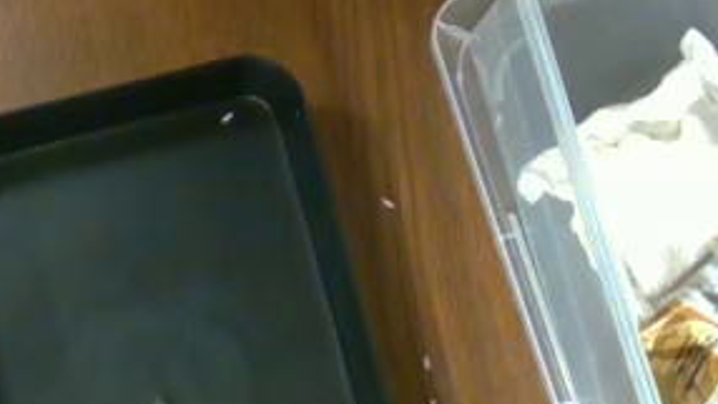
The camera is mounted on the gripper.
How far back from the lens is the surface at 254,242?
Its depth is about 37.6 centimetres.
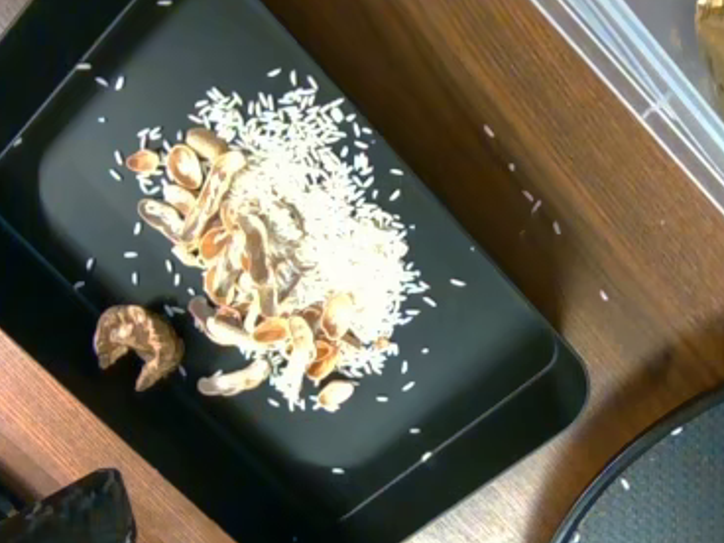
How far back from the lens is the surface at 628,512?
Its depth is about 31.4 centimetres.
